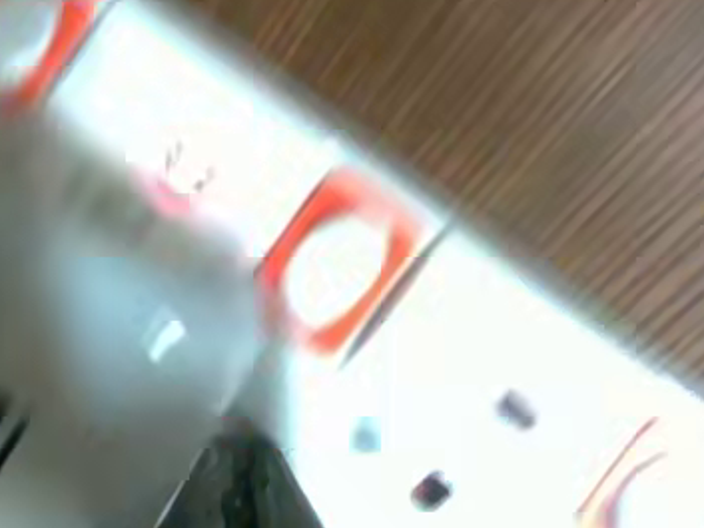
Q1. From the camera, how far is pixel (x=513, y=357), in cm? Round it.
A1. It's roughly 10 centimetres from the lens.

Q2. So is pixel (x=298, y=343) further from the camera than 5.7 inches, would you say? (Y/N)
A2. N

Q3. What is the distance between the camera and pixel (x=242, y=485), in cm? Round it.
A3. 8 centimetres, roughly.

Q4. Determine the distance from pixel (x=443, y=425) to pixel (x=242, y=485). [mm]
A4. 32 millimetres or so.

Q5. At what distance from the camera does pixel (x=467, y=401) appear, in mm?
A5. 96 millimetres or so.

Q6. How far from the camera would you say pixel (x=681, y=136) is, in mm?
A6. I'd say 106 millimetres.

